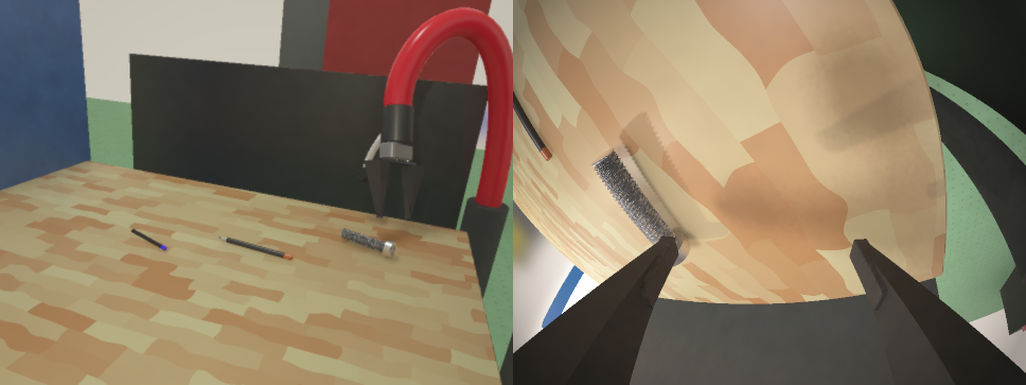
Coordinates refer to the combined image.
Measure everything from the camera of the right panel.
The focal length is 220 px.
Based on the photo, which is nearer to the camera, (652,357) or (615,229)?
(615,229)

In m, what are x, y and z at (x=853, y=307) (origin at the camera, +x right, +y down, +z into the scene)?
(0.140, 0.188, 0.302)

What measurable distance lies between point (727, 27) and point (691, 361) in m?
0.579

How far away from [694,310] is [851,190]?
57.4cm

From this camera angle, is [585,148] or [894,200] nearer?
[894,200]

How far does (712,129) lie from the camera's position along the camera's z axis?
100 mm

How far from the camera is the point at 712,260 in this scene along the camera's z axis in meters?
0.191

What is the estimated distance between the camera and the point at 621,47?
0.241ft

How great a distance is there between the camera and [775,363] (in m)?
0.293

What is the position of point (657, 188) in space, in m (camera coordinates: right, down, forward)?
(-0.079, -0.002, 0.139)

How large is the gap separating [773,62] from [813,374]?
0.381 metres

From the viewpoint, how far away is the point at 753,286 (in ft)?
0.702

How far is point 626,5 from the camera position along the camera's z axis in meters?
0.058

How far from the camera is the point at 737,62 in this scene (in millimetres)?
76

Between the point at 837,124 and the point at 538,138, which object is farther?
the point at 538,138

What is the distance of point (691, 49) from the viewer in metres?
0.074

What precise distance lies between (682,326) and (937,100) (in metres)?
0.837
